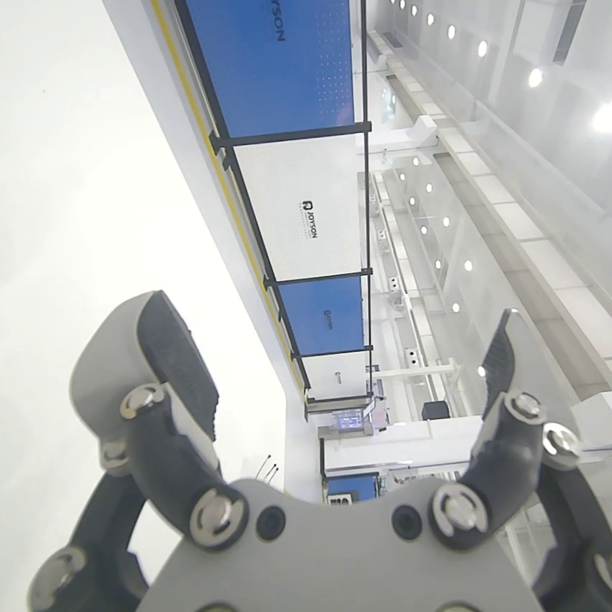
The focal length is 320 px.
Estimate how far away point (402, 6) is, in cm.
661.1
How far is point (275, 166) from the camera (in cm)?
205.7
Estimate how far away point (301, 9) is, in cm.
179.4
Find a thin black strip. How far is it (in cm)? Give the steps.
Pixel: (349, 129)
Edge pixels: (214, 143), (371, 126)
Size in the image = √((371 − 214)² + (143 − 126)²) = 158 px
True size ≈ 97.4 cm
Distance = focal length × true size ÷ size in the image = 320 × 97.4 ÷ 158 = 197.3 cm
